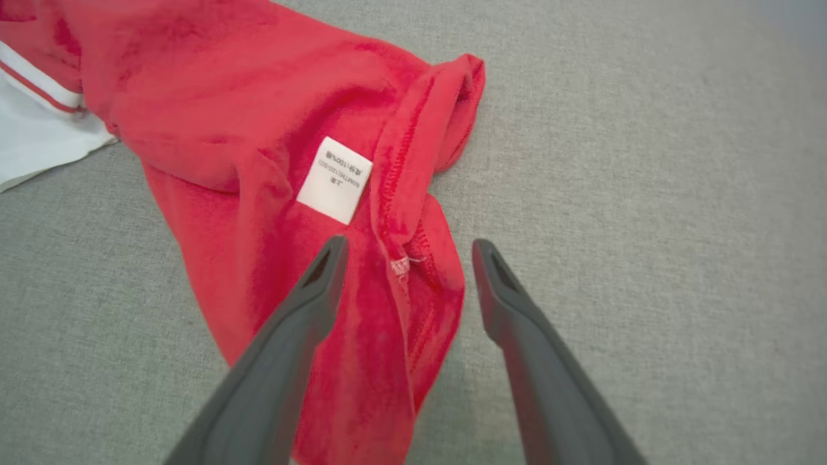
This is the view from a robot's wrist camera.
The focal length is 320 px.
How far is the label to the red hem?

3.9 centimetres

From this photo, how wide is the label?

2.5 centimetres

